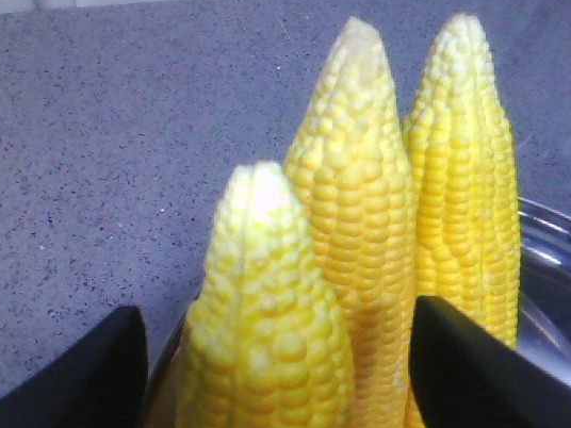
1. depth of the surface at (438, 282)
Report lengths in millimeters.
Close to 179 millimeters.
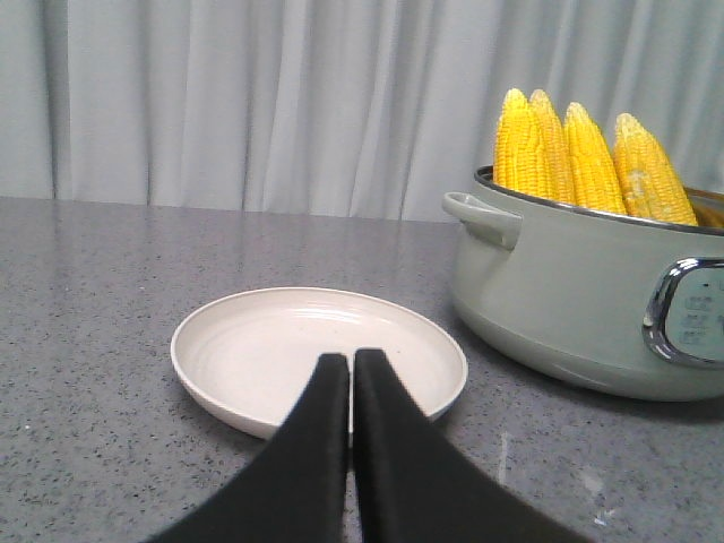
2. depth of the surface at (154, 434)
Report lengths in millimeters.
Close to 316 millimeters.
